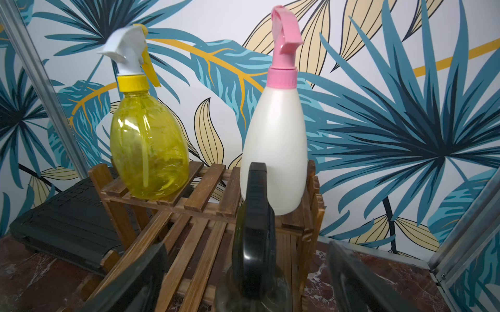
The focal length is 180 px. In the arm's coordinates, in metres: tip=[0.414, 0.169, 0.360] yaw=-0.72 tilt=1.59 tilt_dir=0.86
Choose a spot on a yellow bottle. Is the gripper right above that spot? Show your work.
Yellow bottle: pixel (150, 154)
Where the gripper would land: (246, 259)
Offset right in the image: about -0.114 m
Offset up in the image: about 0.119 m
Image right, in the arm's axes = (cos(yaw), sin(yaw)) = (cos(-0.72), sin(-0.72)) = (0.752, -0.659)
Image up, in the arm's axes = (-sin(yaw), cos(yaw)) = (0.659, 0.752)
Move = offset right * image right + offset up * image up = -0.114 * (0.752, -0.659) + 0.119 * (0.659, 0.752) = (-0.007, 0.165) m
New position = tip + move = (0.414, 0.169) + (-0.007, 0.165) = (0.407, 0.334) m
Length of the move = sqrt((-0.007)^2 + 0.165^2) = 0.165 m
Lined up (within 0.02 m)? 0.165 >= 0.02, so no
